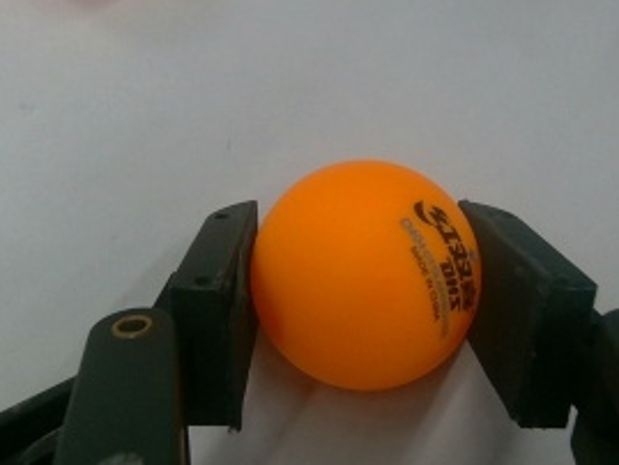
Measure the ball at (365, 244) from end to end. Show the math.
Real size ≈ 3.3 cm
Opposite edges: (365, 162), (365, 390)
Size in pixels = 390 - 162 = 228 px
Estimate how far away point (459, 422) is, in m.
0.097
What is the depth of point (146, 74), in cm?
14.1
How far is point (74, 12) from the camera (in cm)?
15.4
